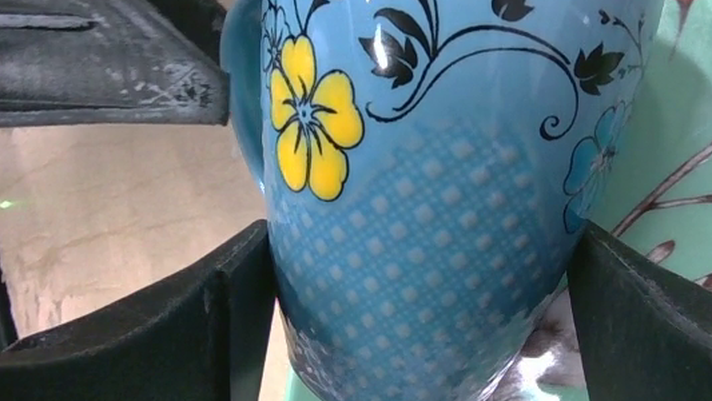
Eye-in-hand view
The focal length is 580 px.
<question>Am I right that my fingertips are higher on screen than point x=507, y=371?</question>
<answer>yes</answer>
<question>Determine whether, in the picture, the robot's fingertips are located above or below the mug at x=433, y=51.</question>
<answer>below</answer>
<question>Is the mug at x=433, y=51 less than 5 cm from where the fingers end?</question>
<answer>no</answer>
